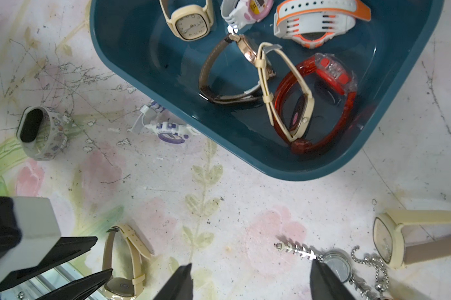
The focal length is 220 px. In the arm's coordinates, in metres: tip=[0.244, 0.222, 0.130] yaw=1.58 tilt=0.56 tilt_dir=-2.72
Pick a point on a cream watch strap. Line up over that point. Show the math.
Cream watch strap: pixel (138, 249)
Where the gripper would land: (280, 216)
Gap right in the image ≈ -0.154 m
Gap up in the image ≈ -0.042 m
Image right, in the arm's axes = (cos(yaw), sin(yaw)) = (cos(1.58), sin(1.58)) = (-0.009, 1.000)
Image up, in the arm's axes = (-sin(yaw), cos(yaw)) = (-1.000, -0.009)
Move = gap right × image right + gap up × image up = -0.154 × (-0.009, 1.000) + (-0.042) × (-1.000, -0.009) = (0.043, -0.154) m
Target = tip + move = (0.244, 0.222) + (0.043, -0.154) = (0.287, 0.068) m
Distance to move = √(0.043² + (-0.154)²) = 0.160 m
Lined up before the move (within 0.02 m)? 0.160 ≥ 0.02, so no
